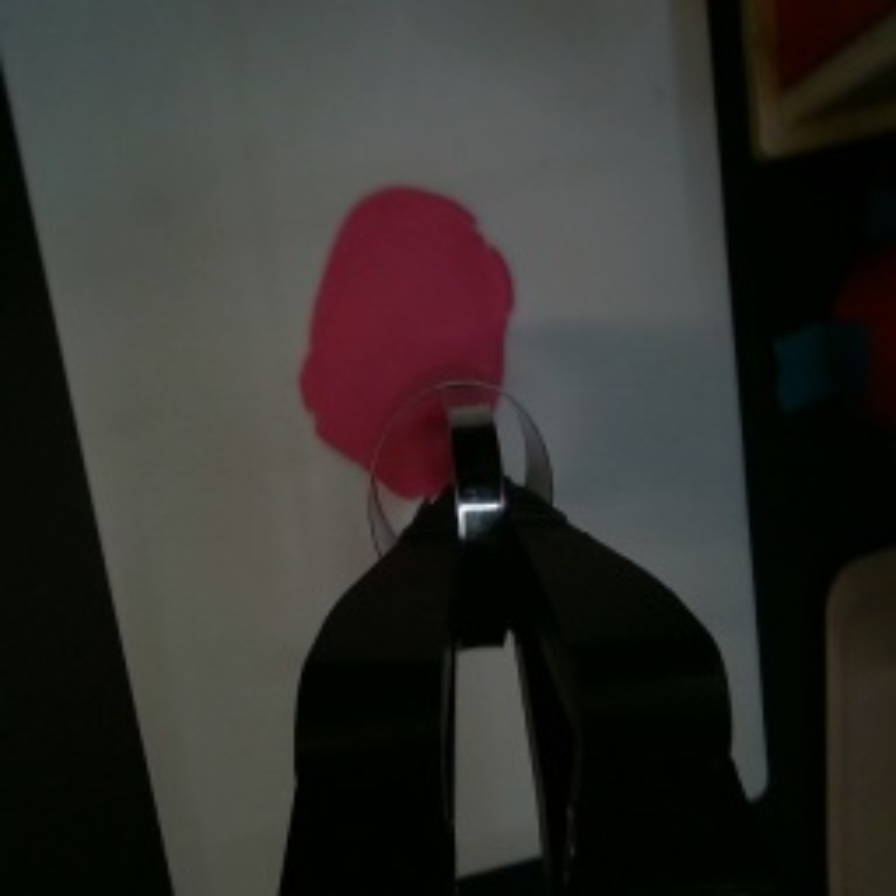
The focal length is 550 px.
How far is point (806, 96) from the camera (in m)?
0.21
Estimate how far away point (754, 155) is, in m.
0.23
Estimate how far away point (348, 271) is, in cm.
21.9
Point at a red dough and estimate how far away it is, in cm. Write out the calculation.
Location: (414, 316)
Endpoints: (314, 310), (503, 373)
Span in pixels = sqrt((503 - 314)**2 + (373 - 310)**2) = 199 px
Actual span ~ 7.9 cm
Depth = focal length * actual span / span in pixels = 550 * 7.9 / 199 = 21.8 cm
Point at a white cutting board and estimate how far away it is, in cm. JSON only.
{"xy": [211, 526], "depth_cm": 22.4}
